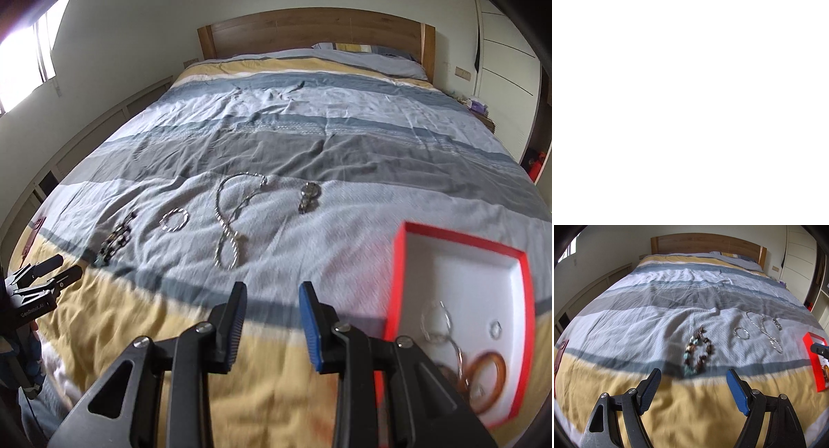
Query: Please tell me the depth of pixel (451, 261) as seen from the camera. (in meters)
Result: Roughly 0.174 m from the viewpoint.
Query: Would you say pixel (417, 166) sits under 0.2 m away from the camera? Write 1 for yes and 0 for no.
Result: 0
Query: How far is pixel (371, 342) from where the picture was taken (meters)?
Result: Roughly 0.068 m.
Query: Now find how far pixel (256, 214) is from pixel (408, 274). (in meters)
Result: Close to 0.187 m.
Query: How far into the scene is pixel (408, 274), counting from the camera (meters)?
Result: Roughly 0.178 m from the viewpoint.
Query: In terms of distance from the camera, by what margin does pixel (256, 214) exceed pixel (432, 305) (meters)?
Result: Pixel (256, 214) is farther by 0.104 m.
Query: the depth at pixel (258, 308) (meters)?
Result: 0.185 m, roughly.
